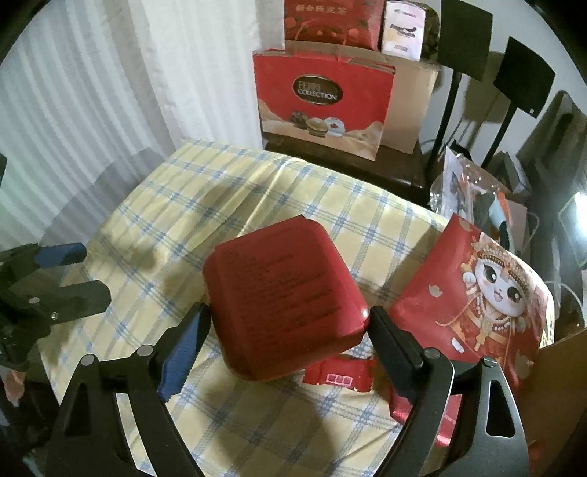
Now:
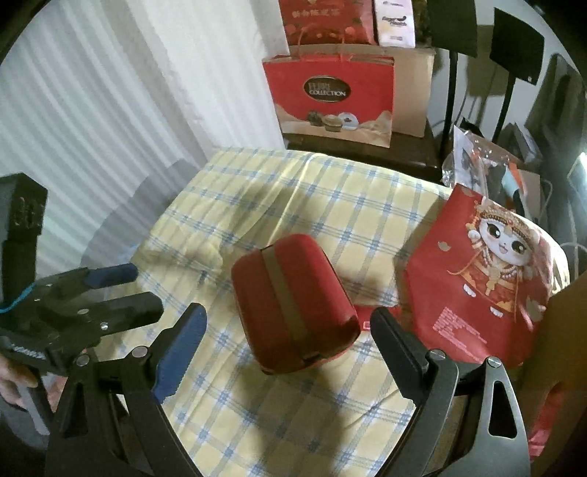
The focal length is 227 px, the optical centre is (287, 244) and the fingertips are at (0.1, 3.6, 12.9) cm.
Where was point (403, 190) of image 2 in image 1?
[391, 214]
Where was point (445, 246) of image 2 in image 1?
[436, 291]
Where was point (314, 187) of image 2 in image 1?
[286, 198]
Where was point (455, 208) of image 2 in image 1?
[450, 243]
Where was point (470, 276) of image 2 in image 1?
[460, 327]
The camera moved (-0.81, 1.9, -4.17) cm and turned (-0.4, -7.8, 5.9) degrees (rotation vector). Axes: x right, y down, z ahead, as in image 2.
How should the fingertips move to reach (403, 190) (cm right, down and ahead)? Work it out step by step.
Match in image 1: (391, 214)
Lens distortion: too large to triangulate
Depth by eye ≈ 22.7 cm
Right of the camera ≈ 13.1 cm
Down from the camera ≈ -6.0 cm
Offset = (right, down, depth) - fingertips = (13.1, -6.0, 22.7) - (0.1, 3.6, 12.9) = (13.0, -9.6, 9.8) cm
If I closed now, would that point be between the fingertips? no
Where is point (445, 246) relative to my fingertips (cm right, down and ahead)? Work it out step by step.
Match in image 1: (436, 291)
Lens distortion: too large to triangulate
Depth by eye ≈ 16.4 cm
Right of the camera ≈ 13.9 cm
Down from the camera ≈ 0.2 cm
Offset = (right, down, depth) - fingertips = (13.9, 0.2, 16.4) - (0.1, 3.6, 12.9) = (13.8, -3.4, 3.5) cm
If I closed now, would that point be between the fingertips? no
